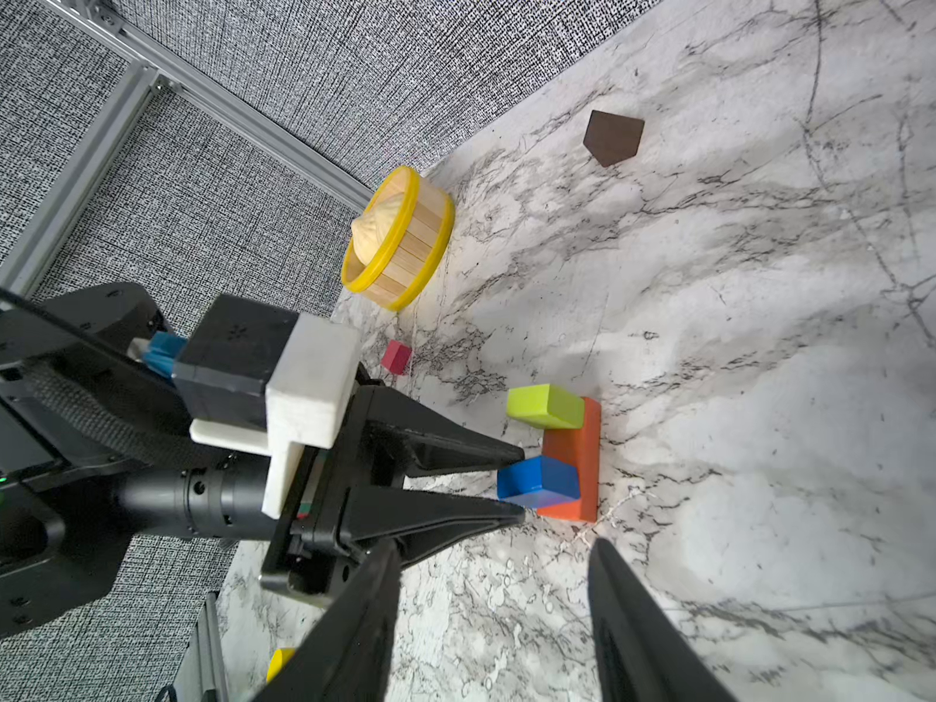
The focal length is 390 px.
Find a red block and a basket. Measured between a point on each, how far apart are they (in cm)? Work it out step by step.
Red block: at (395, 361), depth ≈ 42.2 cm
Basket: at (391, 281), depth ≈ 45.6 cm
Difference across the image ≈ 8.6 cm
Depth difference = 45.6 - 42.2 = 3.4 cm
Straight-line distance = sqrt(difference across the image^2 + depth difference^2) = sqrt(8.6^2 + 3.4^2) = 9.2 cm
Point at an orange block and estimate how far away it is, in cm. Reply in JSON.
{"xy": [566, 444], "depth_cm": 21.2}
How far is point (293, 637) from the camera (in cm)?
39.1
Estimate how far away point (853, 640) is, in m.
0.123
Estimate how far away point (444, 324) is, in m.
0.398
